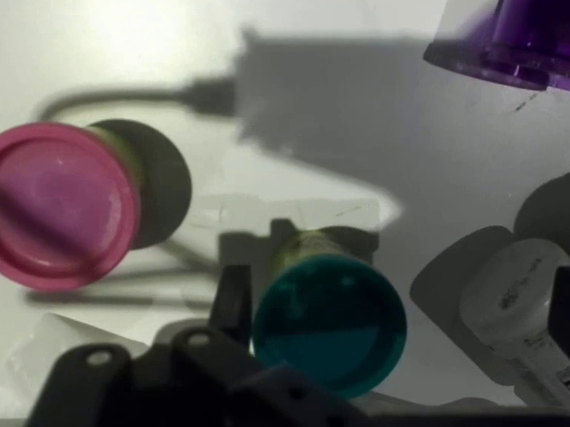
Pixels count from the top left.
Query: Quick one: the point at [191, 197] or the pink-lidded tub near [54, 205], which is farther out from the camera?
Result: The point at [191, 197]
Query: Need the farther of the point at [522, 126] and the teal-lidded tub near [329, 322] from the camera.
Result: The point at [522, 126]
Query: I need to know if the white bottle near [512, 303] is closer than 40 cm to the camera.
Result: Yes
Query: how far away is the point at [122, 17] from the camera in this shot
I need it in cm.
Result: 20.5 cm
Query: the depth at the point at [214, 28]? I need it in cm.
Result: 20.7 cm
